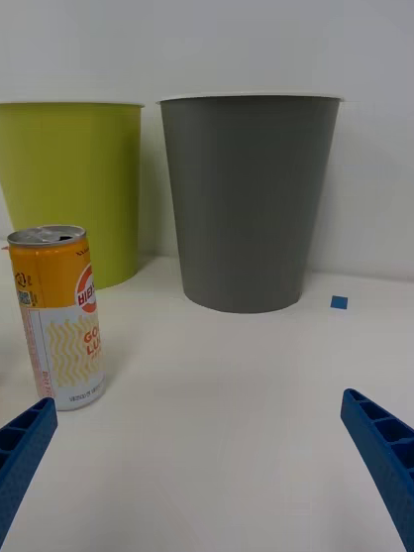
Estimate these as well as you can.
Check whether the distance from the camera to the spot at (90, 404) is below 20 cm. no
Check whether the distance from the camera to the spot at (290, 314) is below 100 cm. yes
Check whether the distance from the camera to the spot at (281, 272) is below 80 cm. yes
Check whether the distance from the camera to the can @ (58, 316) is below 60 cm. yes
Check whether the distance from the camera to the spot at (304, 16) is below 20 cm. no
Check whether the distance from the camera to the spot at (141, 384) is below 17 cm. no
